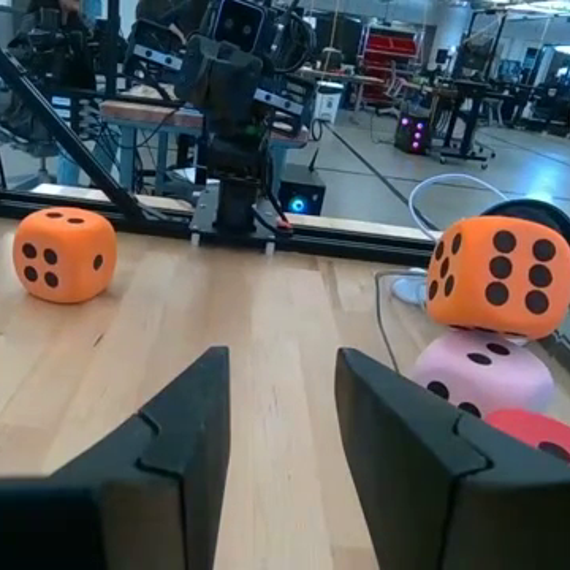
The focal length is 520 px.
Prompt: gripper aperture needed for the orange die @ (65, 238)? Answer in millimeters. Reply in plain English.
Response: I'd say 102mm.

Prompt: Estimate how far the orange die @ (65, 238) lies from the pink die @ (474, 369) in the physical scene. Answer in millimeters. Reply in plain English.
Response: Somewhere around 377mm.

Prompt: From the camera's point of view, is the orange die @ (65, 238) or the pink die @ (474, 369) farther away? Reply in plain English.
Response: I'd go with the orange die.

